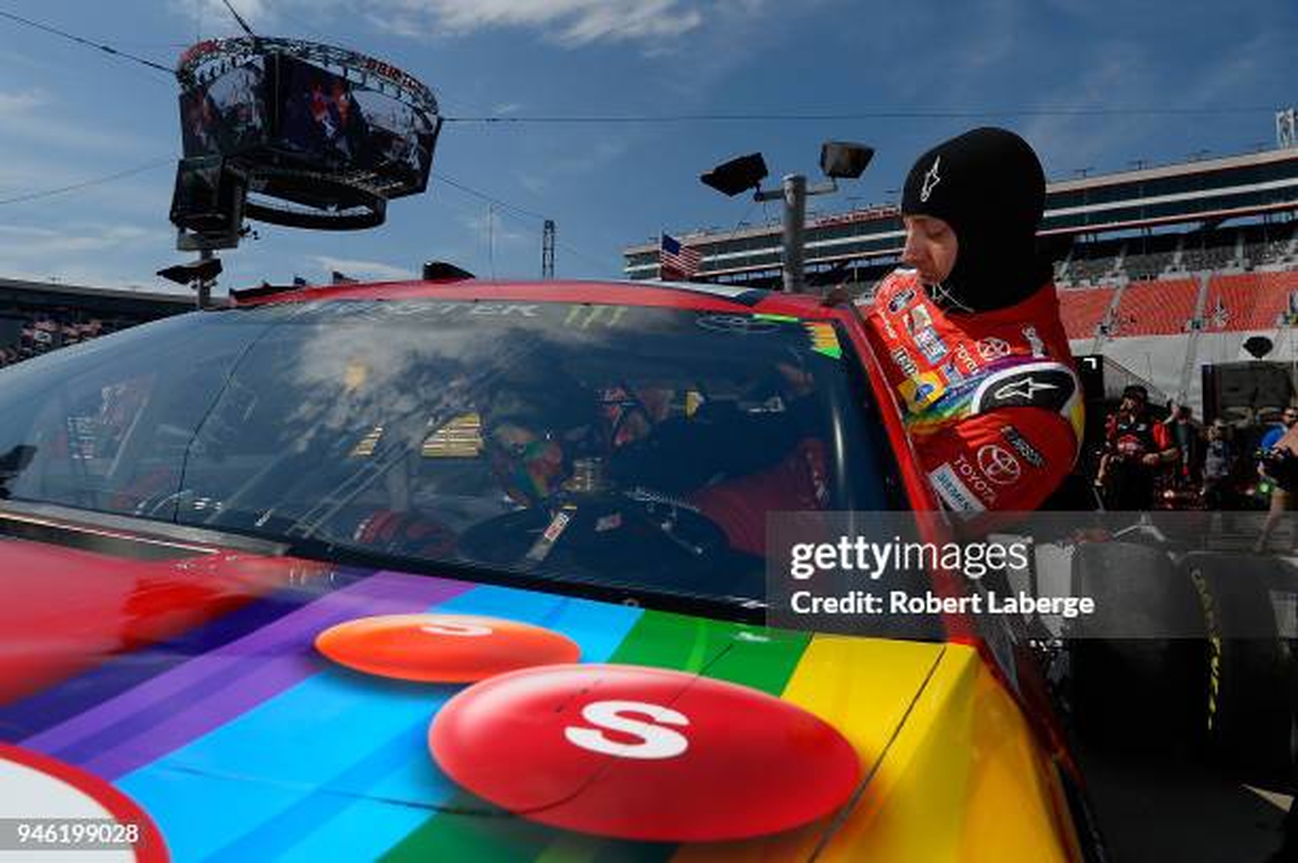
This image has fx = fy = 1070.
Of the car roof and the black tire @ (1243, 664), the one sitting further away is the black tire.
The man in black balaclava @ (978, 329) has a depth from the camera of 2.19 metres.
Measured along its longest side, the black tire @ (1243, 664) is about 0.54 metres.
